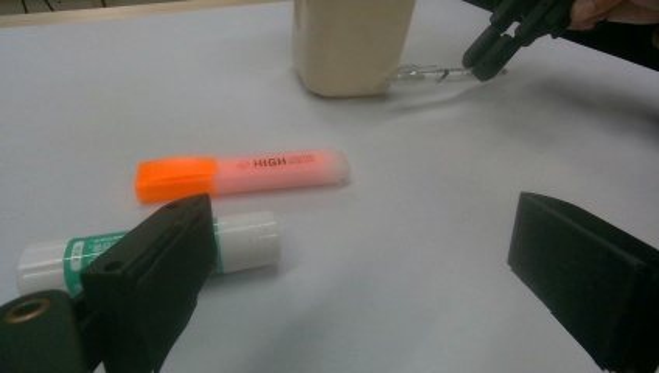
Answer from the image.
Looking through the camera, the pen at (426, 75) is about 33 centimetres away.
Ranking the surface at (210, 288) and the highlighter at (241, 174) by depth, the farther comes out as the highlighter at (241, 174).
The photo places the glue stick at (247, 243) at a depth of 15 centimetres.
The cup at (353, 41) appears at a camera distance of 25 centimetres.
